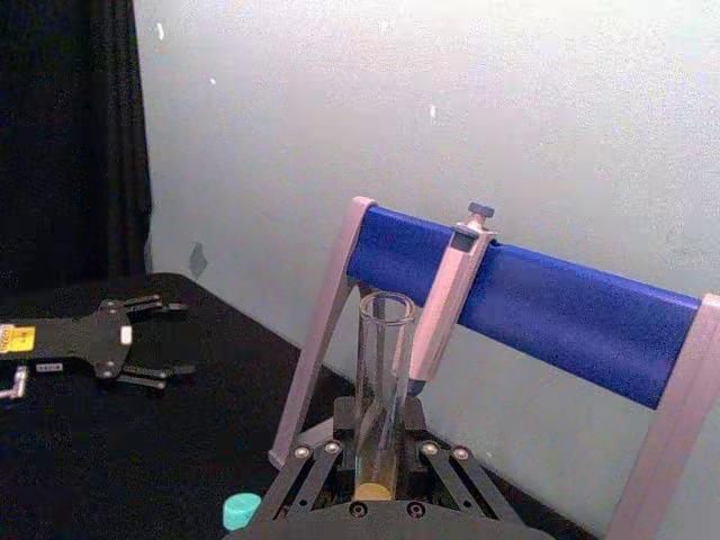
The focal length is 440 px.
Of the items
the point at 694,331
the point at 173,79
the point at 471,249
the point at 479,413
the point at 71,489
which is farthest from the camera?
the point at 173,79

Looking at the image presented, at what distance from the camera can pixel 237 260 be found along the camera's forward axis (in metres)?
0.771

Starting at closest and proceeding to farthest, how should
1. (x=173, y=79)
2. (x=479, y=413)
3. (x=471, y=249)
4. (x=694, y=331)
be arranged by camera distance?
(x=694, y=331) → (x=471, y=249) → (x=479, y=413) → (x=173, y=79)

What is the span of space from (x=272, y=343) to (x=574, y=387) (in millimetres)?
432

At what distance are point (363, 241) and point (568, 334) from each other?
0.191m

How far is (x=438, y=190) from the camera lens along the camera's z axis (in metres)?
0.480

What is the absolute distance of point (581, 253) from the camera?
0.393 meters

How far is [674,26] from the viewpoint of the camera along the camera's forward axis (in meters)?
0.323

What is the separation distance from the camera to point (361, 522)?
97mm

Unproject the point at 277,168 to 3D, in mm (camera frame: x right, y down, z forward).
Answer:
(-119, -152, 657)

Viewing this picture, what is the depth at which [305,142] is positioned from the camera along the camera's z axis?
60.6 centimetres

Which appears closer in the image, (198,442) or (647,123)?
(647,123)

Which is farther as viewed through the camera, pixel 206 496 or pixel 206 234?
pixel 206 234

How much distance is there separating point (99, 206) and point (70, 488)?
0.707 m

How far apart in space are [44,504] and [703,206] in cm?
57.9

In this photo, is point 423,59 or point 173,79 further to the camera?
point 173,79

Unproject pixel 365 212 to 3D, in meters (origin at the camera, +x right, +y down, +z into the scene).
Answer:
(0.007, -0.054, 0.409)

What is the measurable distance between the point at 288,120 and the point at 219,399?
38.4cm

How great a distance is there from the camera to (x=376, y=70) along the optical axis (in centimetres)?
50.7

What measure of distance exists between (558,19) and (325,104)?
0.289 metres

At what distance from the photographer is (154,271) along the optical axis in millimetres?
1013

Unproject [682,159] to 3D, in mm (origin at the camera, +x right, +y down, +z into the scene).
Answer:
(246, -84, 332)

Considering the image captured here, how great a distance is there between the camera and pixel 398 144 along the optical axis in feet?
1.655
